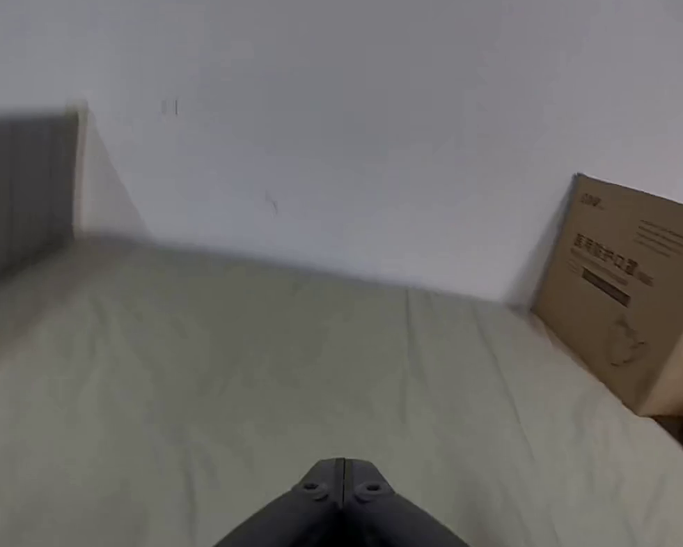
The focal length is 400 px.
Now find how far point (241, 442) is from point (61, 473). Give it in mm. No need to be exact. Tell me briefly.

It comes to 217 mm.

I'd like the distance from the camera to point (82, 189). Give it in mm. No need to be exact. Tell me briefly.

It's roughly 1029 mm from the lens.

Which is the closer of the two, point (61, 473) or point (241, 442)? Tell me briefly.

Closer: point (61, 473)

